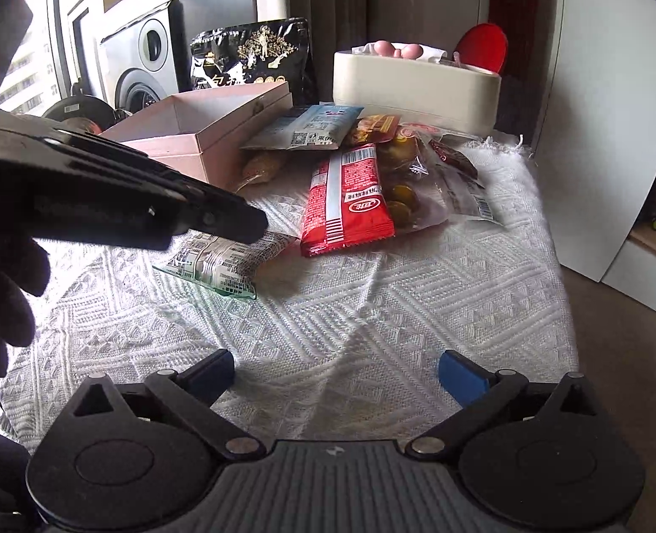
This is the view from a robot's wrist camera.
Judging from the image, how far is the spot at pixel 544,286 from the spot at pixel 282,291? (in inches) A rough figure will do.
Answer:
7 inches
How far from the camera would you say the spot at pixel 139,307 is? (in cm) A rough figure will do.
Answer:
18 centimeters
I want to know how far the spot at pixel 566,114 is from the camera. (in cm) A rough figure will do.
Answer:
64 centimeters
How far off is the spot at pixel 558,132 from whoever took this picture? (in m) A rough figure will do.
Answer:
0.69 meters
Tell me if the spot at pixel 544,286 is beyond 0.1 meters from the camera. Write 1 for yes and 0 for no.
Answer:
1
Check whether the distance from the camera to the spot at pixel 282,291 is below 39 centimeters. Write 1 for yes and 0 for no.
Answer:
1
